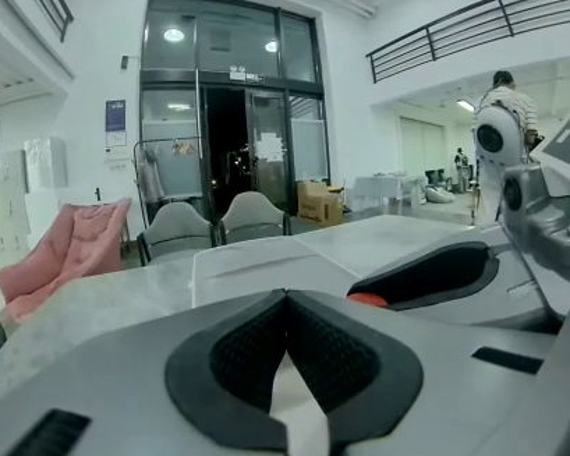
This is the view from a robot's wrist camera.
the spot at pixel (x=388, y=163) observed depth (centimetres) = 484
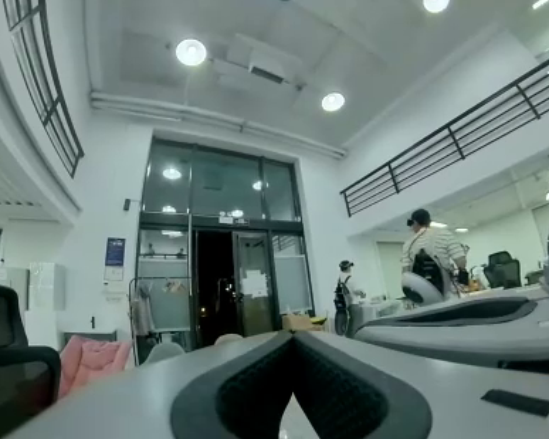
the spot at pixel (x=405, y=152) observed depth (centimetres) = 405
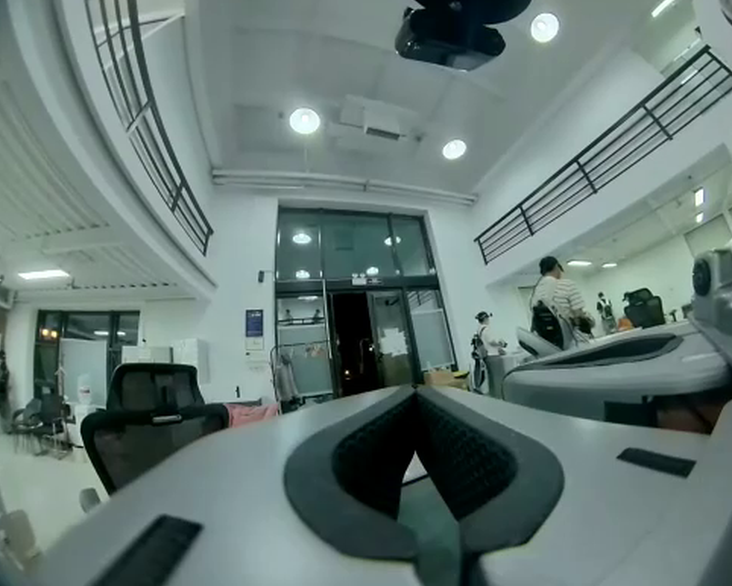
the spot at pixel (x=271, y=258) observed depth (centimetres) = 418
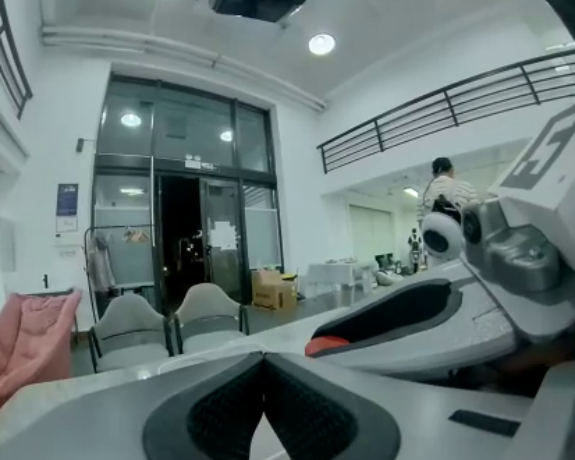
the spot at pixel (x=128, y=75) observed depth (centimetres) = 283
